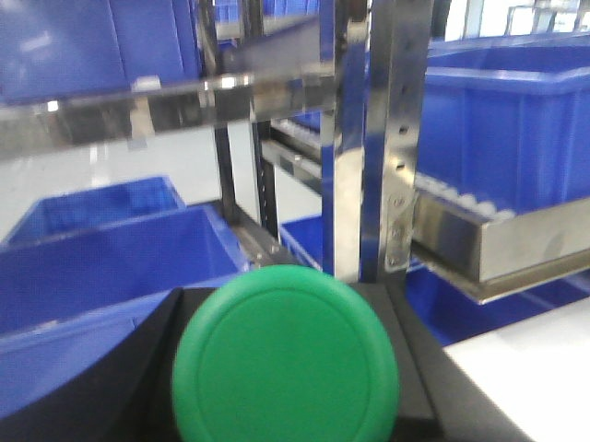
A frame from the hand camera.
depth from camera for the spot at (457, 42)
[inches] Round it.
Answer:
40 inches
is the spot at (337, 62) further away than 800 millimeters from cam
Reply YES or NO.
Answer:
NO
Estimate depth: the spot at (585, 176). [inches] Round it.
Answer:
21 inches
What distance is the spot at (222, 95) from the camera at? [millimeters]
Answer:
425 millimeters
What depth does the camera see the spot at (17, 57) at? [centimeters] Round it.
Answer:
70 centimeters
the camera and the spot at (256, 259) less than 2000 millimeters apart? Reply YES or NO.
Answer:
YES
